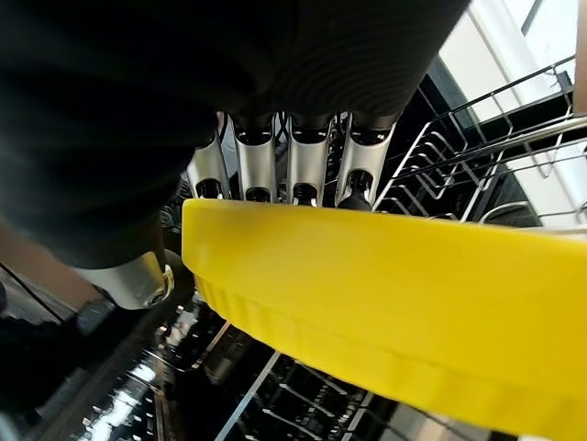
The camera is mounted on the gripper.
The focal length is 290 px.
[request] Answer this for the image: the surface at column 244, row 143 closer to the camera than the surface at column 422, row 33?
[reply] nope
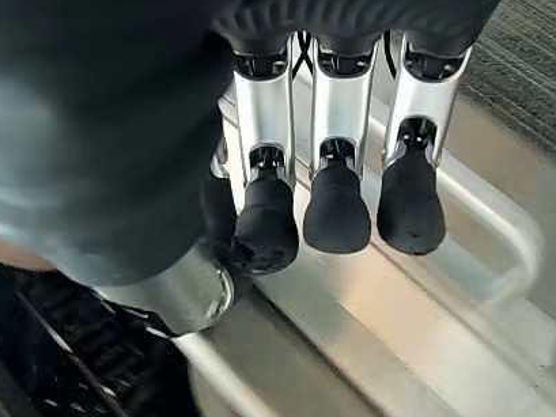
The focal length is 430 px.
[request] Answer this for the image: the surface at column 534, row 68 closer to the camera than the surface at column 430, row 160?
[reply] nope
